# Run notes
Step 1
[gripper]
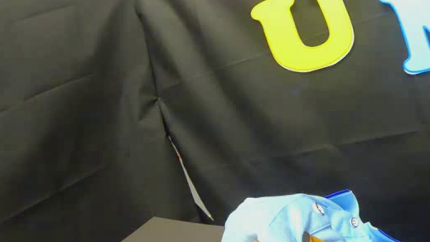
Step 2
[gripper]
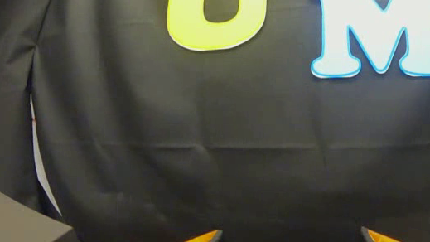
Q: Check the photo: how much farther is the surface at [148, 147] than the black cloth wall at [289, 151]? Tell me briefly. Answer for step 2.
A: 0.131 metres more distance.
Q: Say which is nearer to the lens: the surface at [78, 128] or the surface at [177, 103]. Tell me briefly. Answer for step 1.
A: Looks like the surface at [78, 128].
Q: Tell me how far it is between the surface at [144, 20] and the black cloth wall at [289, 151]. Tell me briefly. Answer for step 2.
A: Roughly 0.589 metres in a straight line.
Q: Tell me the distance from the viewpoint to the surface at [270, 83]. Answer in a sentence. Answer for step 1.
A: Its depth is about 0.880 metres.
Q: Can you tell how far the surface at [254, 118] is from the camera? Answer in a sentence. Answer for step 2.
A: I'd say 0.659 metres.
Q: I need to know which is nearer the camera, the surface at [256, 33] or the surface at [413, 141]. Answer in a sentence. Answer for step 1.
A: The surface at [413, 141] is in front.
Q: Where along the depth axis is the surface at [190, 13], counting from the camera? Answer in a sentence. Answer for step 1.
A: Its depth is about 0.978 metres.
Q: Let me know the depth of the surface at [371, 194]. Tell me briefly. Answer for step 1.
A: Somewhere near 0.749 metres.
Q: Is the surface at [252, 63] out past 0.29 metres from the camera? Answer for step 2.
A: Yep.
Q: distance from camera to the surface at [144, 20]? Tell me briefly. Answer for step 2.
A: Around 0.737 metres.
